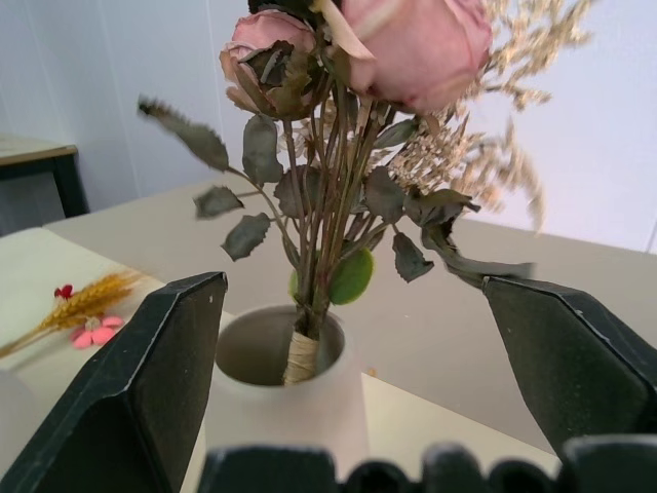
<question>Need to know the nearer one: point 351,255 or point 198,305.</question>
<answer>Point 198,305.</answer>
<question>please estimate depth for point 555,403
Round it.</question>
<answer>3 in.</answer>
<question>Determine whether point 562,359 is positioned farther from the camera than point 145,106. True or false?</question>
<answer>False.</answer>
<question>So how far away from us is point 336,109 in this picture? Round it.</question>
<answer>5 in.</answer>
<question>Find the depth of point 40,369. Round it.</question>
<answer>13 in.</answer>
